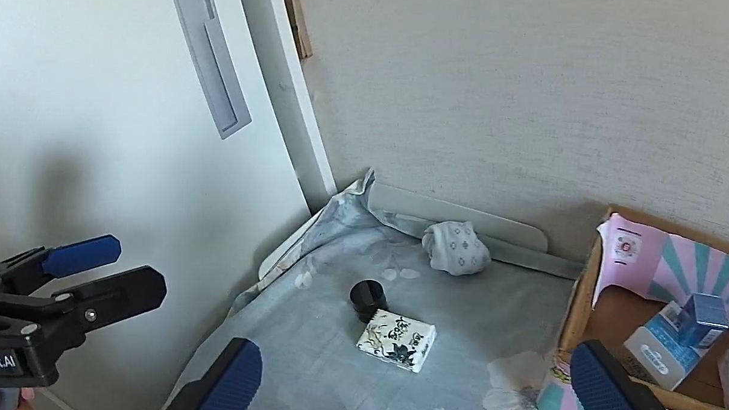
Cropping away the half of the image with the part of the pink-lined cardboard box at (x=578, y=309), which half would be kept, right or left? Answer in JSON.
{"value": "left"}
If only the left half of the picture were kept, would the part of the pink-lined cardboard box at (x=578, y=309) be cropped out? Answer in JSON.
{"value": "yes"}
